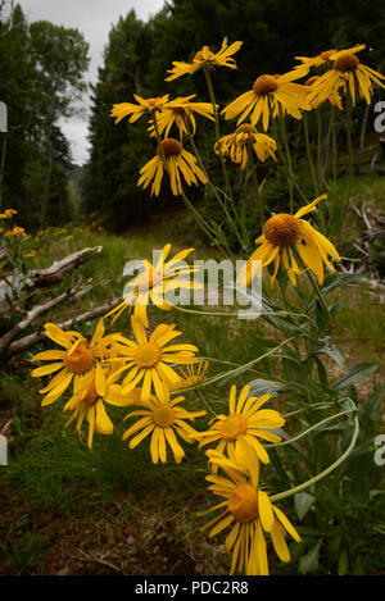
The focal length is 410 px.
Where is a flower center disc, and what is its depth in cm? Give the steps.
Location: (244, 502)
Edge pixels: (243, 482), (245, 523)
Size in the image = sqrt((245 - 243)^2 + (523 - 482)^2) = 41 px
True size ≈ 2.2 cm
Distance = focal length * true size / size in the image = 410 * 2.2 / 41 = 22.0 cm
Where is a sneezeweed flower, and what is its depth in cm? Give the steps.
Location: (247, 517)
Edge pixels: (220, 454), (268, 572)
Size in the image = sqrt((268 - 220)^2 + (572 - 454)^2) = 127 px
True size ≈ 7.0 cm
Distance = focal length * true size / size in the image = 410 * 7.0 / 127 = 22.6 cm
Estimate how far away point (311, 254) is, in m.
0.24
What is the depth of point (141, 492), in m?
0.41
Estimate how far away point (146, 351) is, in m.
0.23
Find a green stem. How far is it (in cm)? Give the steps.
Location: (349, 146)
Edge pixels: (344, 215), (348, 85)
Size in the image = sqrt((348 - 344)^2 + (215 - 85)^2) = 130 px
True size ≈ 9.9 cm
Distance = focal length * true size / size in the image = 410 * 9.9 / 130 = 31.2 cm
